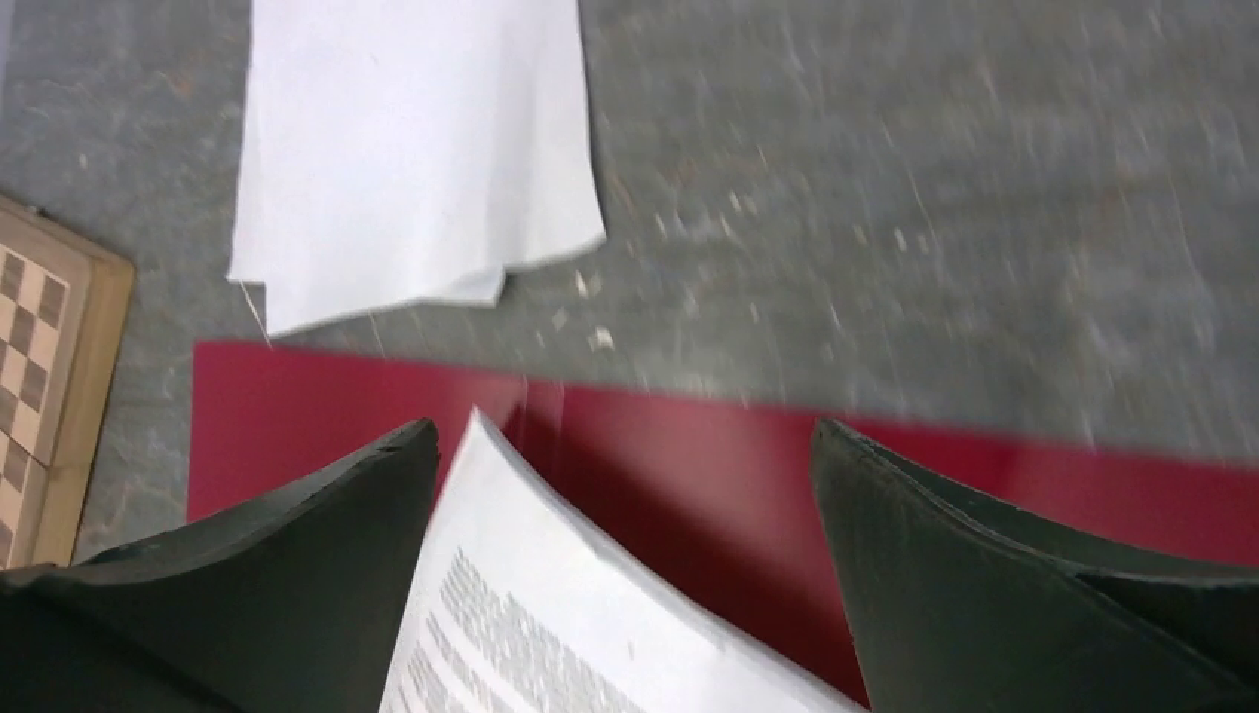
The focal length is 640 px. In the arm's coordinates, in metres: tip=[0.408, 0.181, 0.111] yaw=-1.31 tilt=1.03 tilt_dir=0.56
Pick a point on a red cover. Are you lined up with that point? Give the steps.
Red cover: pixel (679, 468)
Going straight down, the gripper lands at: (740, 424)
Offset right in the picture: about -0.025 m
Offset up in the picture: about -0.017 m
Picture right, in the arm's axes = (cos(yaw), sin(yaw)) = (cos(-1.31), sin(-1.31)) = (0.258, -0.966)
Picture up, in the arm's axes = (-sin(yaw), cos(yaw)) = (0.966, 0.258)
Move = offset right * picture right + offset up * picture up = -0.025 * (0.258, -0.966) + (-0.017) * (0.966, 0.258) = (-0.023, 0.020) m
New position = tip + move = (0.408, 0.181) + (-0.023, 0.020) = (0.385, 0.201) m
Distance to move = sqrt((-0.023)^2 + 0.020^2) = 0.030 m
Lined up (within 0.02 m)? 0.030 >= 0.02, so no
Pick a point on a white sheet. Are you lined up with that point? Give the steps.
White sheet: pixel (417, 186)
Going straight down, the gripper lands at: (740, 424)
Offset right in the picture: about -0.158 m
Offset up in the picture: about 0.114 m
Picture right, in the arm's axes = (cos(yaw), sin(yaw)) = (cos(-1.31), sin(-1.31)) = (0.258, -0.966)
Picture up, in the arm's axes = (-sin(yaw), cos(yaw)) = (0.966, 0.258)
Move = offset right * picture right + offset up * picture up = -0.158 * (0.258, -0.966) + 0.114 * (0.966, 0.258) = (0.069, 0.182) m
New position = tip + move = (0.408, 0.181) + (0.069, 0.182) = (0.477, 0.363) m
Distance to move = sqrt(0.069^2 + 0.182^2) = 0.195 m
Lined up (within 0.02 m)? 0.195 >= 0.02, so no
